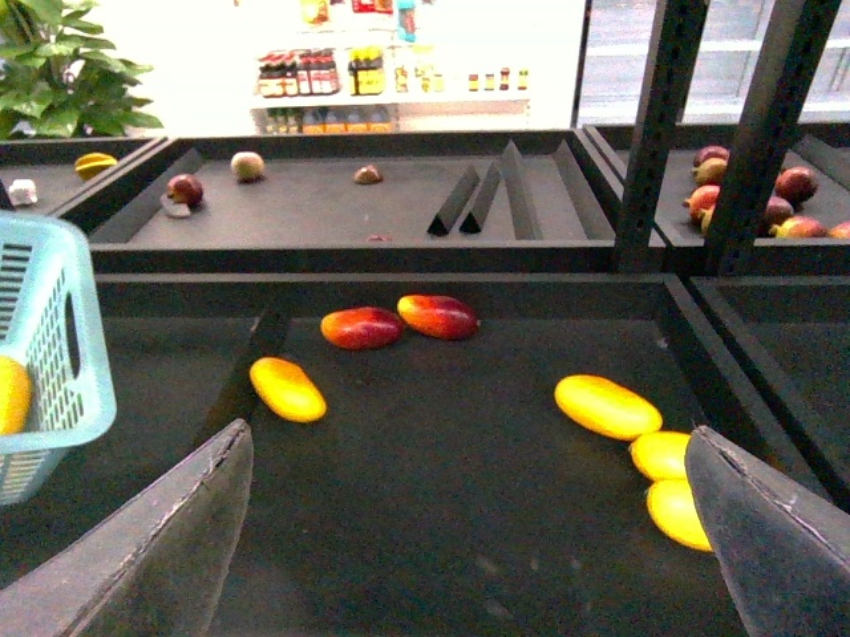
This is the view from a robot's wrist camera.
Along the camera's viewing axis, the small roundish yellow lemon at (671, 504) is 50.5 centimeters out.
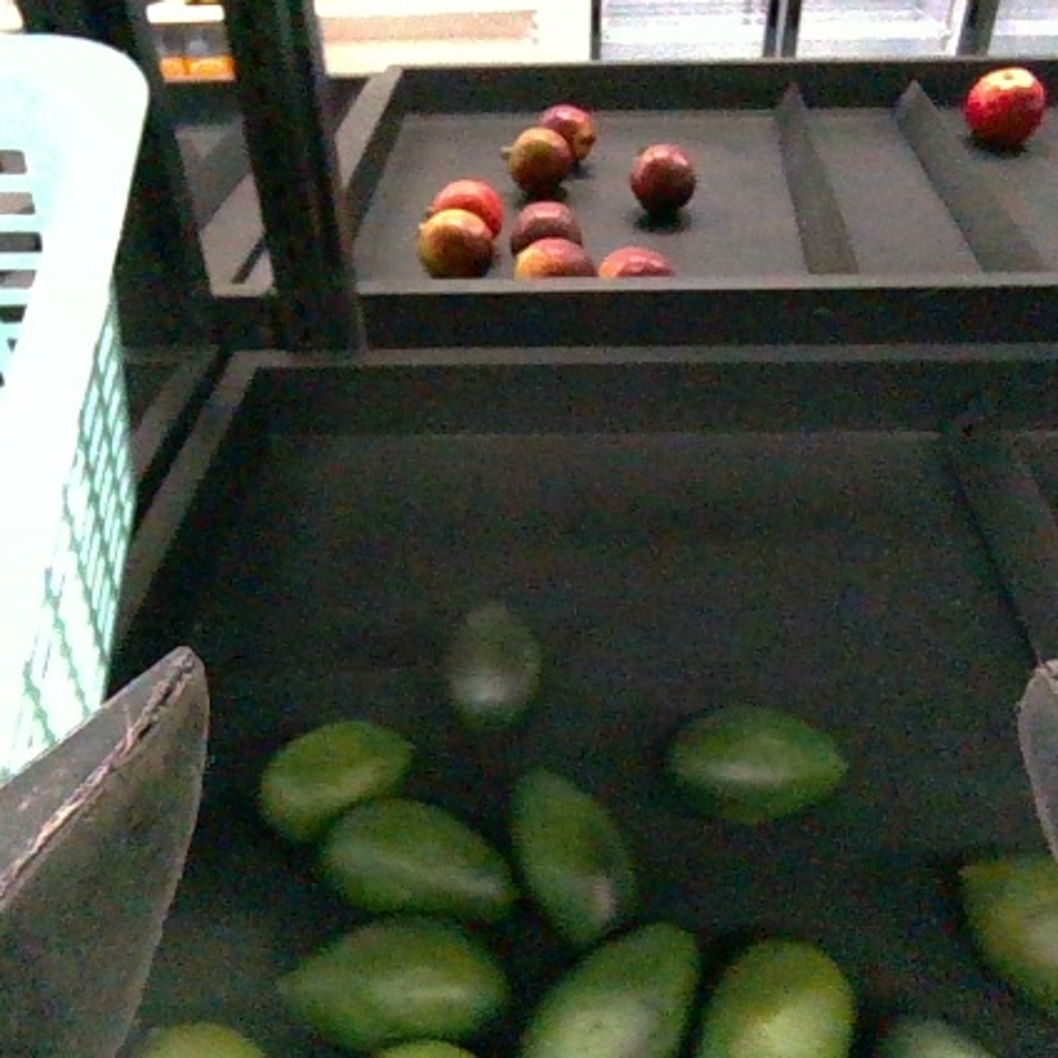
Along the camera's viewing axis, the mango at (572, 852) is 45.4 centimeters out.
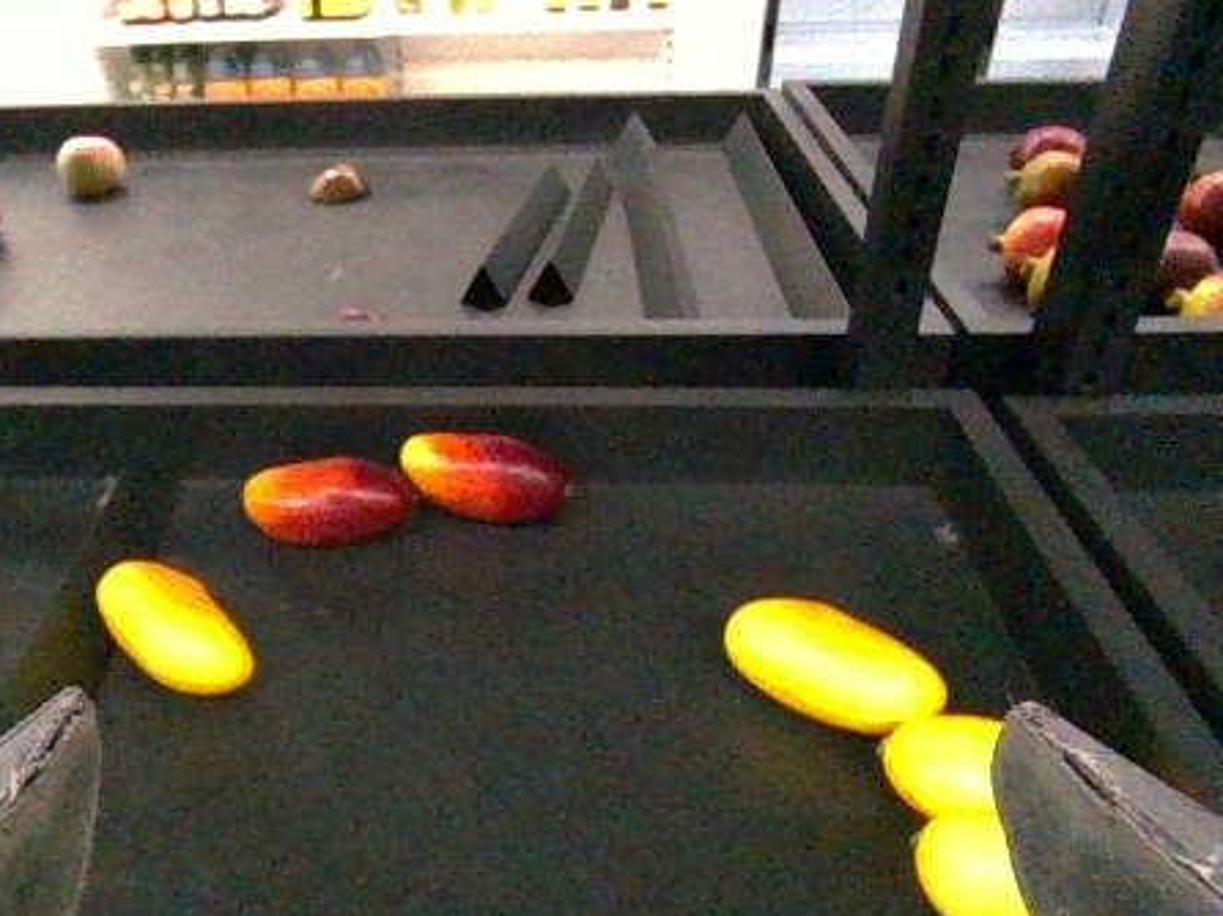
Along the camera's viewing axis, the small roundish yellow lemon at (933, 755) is 55.7 centimeters out.
